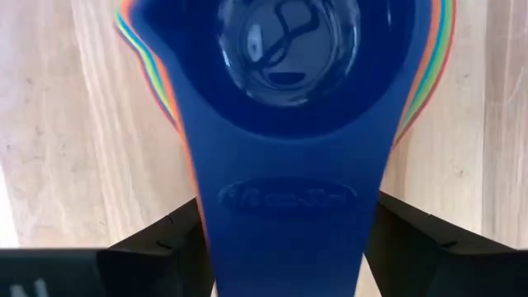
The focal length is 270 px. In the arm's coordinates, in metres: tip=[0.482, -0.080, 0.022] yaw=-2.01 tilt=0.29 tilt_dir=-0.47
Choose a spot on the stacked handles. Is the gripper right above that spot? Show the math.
Stacked handles: pixel (289, 206)
Spot straight below the gripper: (291, 198)
Offset right in the picture ≈ -0.005 m
Offset up in the picture ≈ 0.008 m (as if seen from straight overhead; perspective puts the point's pixel below the landing spot)
Picture right, in the arm's axes = (cos(yaw), sin(yaw)) = (cos(-2.01), sin(-2.01)) = (-0.425, -0.905)
Picture up, in the arm's axes = (-sin(yaw), cos(yaw)) = (0.905, -0.425)
Move = offset right × picture right + offset up × picture up = -0.005 × (-0.425, -0.905) + 0.008 × (0.905, -0.425) = (0.009, 0.001) m
Target = tip + move = (0.482, -0.080) + (0.009, 0.001) = (0.491, -0.079) m
Length of the move = √(0.009² + 0.001²) = 0.009 m
Lined up (within 0.02 m)? 0.009 < 0.02, so yes
